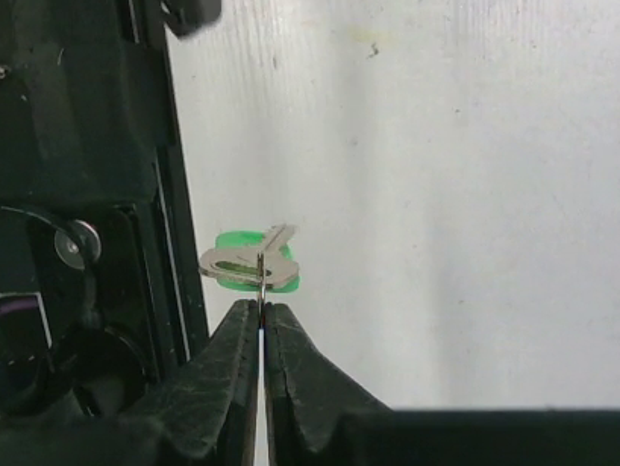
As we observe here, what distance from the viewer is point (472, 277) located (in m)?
0.320

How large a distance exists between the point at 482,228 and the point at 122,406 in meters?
0.213

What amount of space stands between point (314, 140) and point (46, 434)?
0.941 feet

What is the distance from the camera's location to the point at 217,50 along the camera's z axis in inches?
12.09

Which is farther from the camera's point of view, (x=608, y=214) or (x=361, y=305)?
(x=361, y=305)

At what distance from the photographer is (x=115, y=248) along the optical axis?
337mm

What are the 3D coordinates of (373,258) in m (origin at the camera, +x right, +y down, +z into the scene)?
(0.034, 0.014, 0.325)

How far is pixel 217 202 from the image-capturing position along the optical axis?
0.330 meters

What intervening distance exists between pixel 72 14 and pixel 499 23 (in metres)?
0.219

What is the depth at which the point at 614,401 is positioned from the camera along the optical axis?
328mm

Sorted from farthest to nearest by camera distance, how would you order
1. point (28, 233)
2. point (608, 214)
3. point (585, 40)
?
point (28, 233) → point (608, 214) → point (585, 40)

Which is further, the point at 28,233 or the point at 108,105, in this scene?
the point at 28,233

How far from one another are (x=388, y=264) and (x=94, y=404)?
6.65 inches

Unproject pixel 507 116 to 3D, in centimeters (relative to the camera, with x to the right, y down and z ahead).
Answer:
(9.5, -5.6, 29.5)

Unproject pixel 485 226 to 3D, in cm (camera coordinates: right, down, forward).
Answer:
(8.9, -0.3, 31.2)

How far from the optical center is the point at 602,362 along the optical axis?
323 millimetres

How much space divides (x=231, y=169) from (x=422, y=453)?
29.9 centimetres

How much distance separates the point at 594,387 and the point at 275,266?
25.3cm

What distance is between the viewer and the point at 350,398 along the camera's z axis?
0.084 meters

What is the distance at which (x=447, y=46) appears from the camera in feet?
0.951

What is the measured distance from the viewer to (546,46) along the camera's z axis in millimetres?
284

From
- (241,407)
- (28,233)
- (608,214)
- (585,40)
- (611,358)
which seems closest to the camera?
(241,407)
